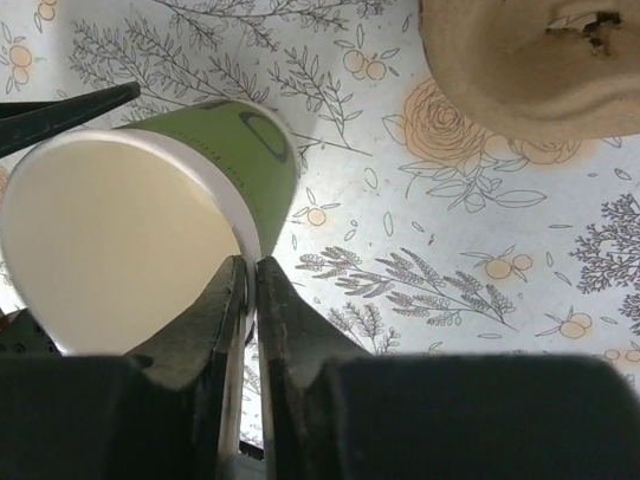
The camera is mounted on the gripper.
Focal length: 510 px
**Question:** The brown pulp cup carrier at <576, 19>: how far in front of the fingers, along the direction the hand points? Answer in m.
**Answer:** Around 0.079 meters to go.

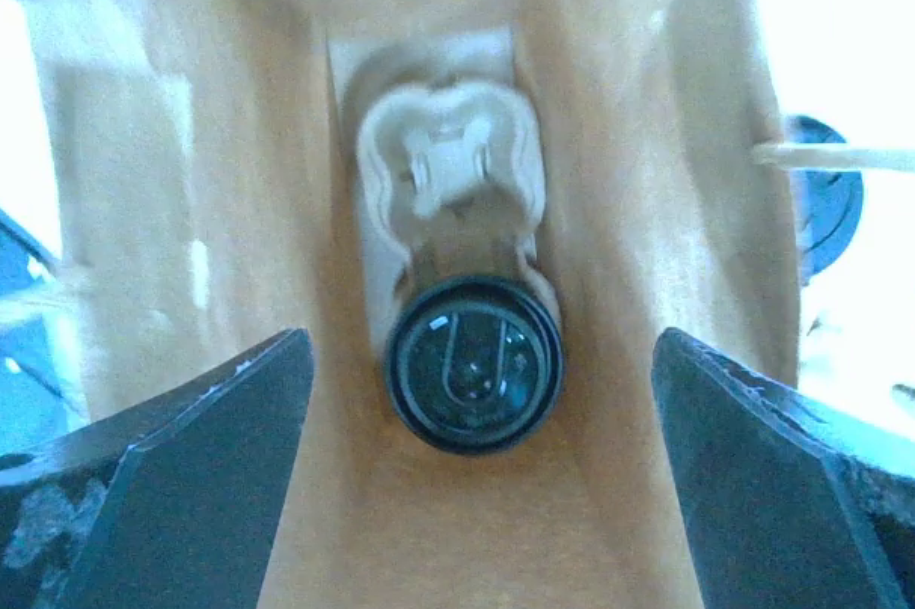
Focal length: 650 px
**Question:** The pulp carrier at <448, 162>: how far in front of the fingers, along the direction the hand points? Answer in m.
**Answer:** Around 0.192 meters to go.

